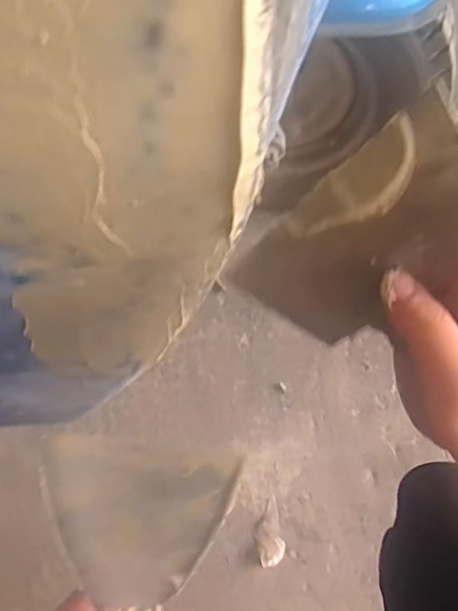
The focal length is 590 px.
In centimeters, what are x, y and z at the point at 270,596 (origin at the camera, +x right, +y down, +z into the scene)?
(6.2, 45.1, 86.3)

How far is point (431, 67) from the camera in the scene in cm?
83.7

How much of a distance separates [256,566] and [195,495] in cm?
66.8

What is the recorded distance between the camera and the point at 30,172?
0.872 feet

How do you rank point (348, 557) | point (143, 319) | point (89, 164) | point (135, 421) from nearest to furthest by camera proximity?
point (89, 164) → point (143, 319) → point (348, 557) → point (135, 421)

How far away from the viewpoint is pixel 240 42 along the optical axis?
0.739 feet

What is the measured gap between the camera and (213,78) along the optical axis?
23.8 cm

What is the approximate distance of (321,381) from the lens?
1.003 metres

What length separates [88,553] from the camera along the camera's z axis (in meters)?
0.299

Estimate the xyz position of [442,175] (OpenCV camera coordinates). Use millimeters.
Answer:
(83, -49, 226)

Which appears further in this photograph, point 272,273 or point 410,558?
point 410,558

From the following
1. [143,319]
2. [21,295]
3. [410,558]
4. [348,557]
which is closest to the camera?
[21,295]

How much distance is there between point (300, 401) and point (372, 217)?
78.2 centimetres

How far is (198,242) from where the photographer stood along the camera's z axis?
336 millimetres

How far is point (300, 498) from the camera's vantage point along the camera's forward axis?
92.5cm

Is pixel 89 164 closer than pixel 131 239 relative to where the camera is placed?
Yes

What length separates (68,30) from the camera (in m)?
0.213

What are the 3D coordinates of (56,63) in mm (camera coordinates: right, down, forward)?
(-57, -80, 223)

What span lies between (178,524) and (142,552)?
0.024 metres

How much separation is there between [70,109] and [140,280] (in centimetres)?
13.0

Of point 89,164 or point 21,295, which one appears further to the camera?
point 21,295

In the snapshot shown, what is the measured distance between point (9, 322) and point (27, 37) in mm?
208

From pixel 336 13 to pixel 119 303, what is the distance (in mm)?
470
